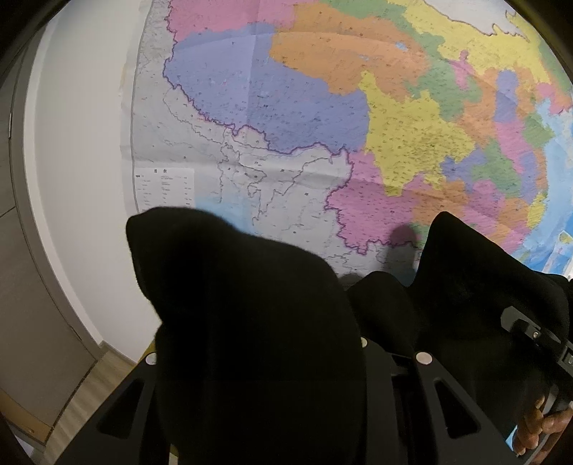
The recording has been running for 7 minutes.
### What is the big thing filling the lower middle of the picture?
Black fabric

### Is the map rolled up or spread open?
Spread open

### what depth is point (144, 130) at
23.9cm

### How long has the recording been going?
It has been running for 7 minutes.

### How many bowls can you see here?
There are no bowls in view.

### please estimate depth for the large coloured map located at (322, 125)
20.2cm

